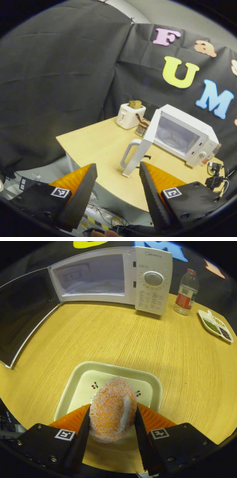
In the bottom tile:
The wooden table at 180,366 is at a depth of 0.179 m.
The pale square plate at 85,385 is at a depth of 0.165 m.
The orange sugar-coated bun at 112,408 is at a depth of 0.102 m.
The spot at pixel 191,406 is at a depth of 0.136 m.
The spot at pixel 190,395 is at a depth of 0.146 m.
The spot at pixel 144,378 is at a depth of 0.165 m.
